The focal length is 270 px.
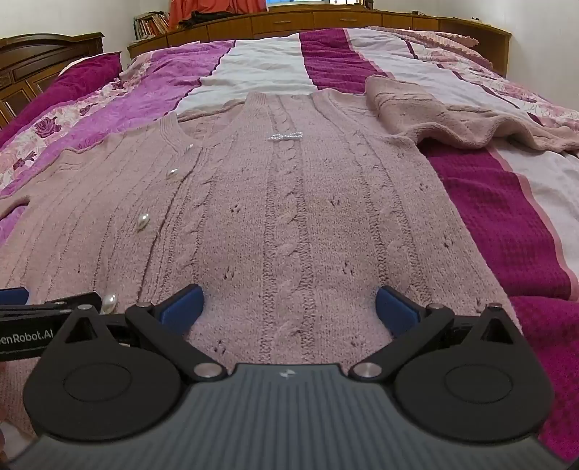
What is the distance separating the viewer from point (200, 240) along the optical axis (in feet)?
0.55

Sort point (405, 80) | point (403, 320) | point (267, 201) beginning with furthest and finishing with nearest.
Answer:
1. point (405, 80)
2. point (267, 201)
3. point (403, 320)

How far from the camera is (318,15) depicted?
5.891 ft

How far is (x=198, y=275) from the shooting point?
0.15 metres

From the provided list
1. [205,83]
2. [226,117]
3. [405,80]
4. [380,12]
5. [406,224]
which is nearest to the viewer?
[406,224]

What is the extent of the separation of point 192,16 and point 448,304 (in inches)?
104.17

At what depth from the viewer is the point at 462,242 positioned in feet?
0.45

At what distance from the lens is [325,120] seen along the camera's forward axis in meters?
0.31

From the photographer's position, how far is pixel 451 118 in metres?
0.24

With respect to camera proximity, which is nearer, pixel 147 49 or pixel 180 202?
pixel 180 202

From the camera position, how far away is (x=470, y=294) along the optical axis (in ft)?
0.38

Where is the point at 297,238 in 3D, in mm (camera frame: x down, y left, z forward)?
(8, -6, 163)

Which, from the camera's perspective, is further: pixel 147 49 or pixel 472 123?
pixel 147 49

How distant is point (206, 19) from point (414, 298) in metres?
2.60

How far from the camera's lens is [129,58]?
185.9 cm

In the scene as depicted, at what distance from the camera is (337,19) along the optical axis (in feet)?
5.95

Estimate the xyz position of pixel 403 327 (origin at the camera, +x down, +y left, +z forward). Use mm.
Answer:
(40, -45, 94)

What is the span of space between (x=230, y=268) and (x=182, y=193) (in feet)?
0.28

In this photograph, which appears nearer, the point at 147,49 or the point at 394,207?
the point at 394,207

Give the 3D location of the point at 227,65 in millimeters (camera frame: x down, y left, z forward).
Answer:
(-516, 197, 746)

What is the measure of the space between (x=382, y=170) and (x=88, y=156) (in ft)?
1.46

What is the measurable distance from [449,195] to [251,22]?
2.40m

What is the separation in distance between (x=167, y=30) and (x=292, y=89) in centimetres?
246.6
